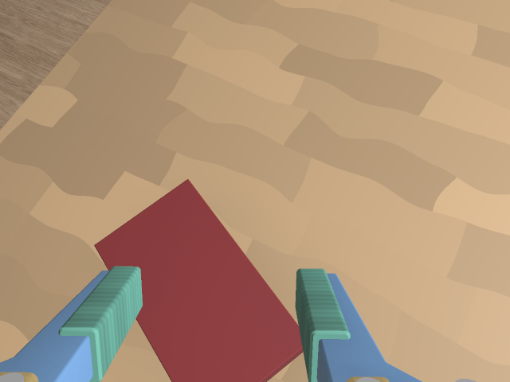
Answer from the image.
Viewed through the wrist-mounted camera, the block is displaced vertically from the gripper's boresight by 30 mm down.
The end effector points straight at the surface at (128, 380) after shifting 50 mm to the left and 79 mm down.
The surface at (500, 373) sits 139 mm from the gripper's fingertips.
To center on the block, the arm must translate left.
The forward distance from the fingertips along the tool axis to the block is 55 mm.
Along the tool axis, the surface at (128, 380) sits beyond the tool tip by 65 mm.
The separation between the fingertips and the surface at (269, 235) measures 102 mm.
